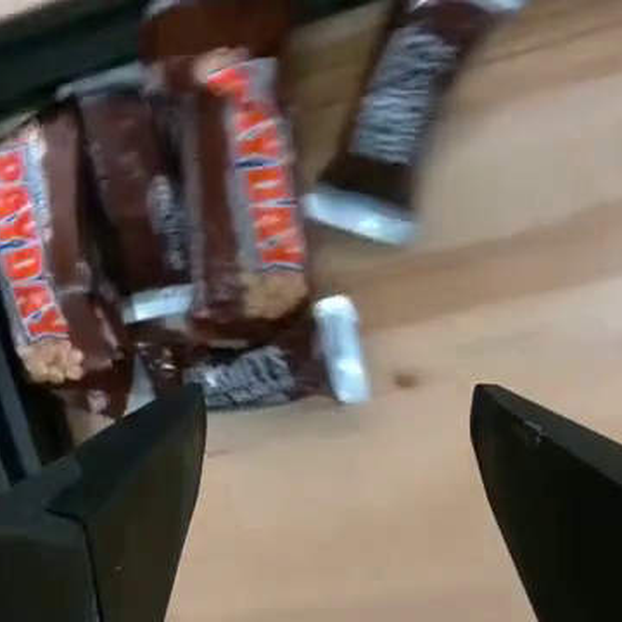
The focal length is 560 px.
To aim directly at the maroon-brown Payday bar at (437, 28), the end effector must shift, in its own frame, up.
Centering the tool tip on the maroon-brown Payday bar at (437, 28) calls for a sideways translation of 3.0 centimeters right.
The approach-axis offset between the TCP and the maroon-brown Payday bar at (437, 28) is 7.8 centimeters.
